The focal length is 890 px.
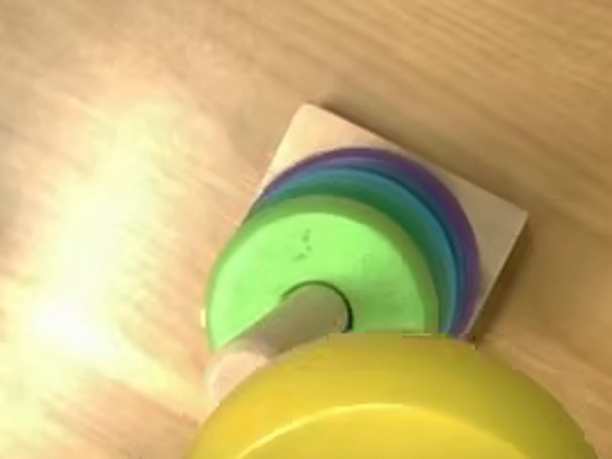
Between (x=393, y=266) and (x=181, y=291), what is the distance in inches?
5.87

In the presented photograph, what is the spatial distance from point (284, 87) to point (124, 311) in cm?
10.0

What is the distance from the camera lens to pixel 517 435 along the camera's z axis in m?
0.086

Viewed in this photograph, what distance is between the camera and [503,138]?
0.304 metres

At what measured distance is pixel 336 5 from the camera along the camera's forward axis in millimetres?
311

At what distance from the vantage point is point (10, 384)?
1.115 ft

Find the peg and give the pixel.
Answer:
(284,334)

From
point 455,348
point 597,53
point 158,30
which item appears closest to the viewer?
point 455,348

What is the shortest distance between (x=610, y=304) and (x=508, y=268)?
0.038m

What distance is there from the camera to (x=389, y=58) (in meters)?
0.309

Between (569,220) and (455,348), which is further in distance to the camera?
(569,220)

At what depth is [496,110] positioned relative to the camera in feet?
0.998

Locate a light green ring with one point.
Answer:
(270, 238)

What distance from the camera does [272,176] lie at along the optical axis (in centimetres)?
29.9

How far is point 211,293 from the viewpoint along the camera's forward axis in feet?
0.665

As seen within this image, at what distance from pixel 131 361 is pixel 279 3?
140mm

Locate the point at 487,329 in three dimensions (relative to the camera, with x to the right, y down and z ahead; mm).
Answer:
(64, 35, 310)

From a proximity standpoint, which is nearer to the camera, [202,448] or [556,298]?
[202,448]

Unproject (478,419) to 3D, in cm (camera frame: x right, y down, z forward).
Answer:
(1.7, 1.8, 8.6)
